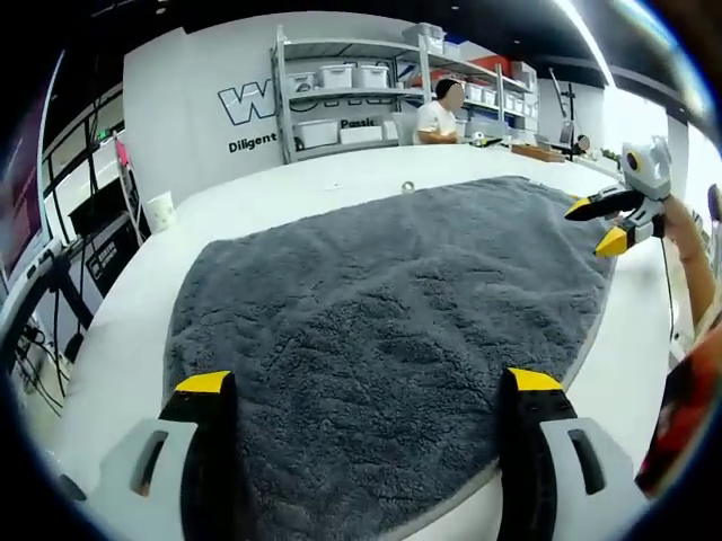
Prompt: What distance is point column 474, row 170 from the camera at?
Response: Around 554 millimetres

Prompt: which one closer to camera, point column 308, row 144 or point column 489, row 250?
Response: Point column 489, row 250

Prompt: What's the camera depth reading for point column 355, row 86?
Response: Around 1850 millimetres

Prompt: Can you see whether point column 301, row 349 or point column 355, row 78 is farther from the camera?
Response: Point column 355, row 78

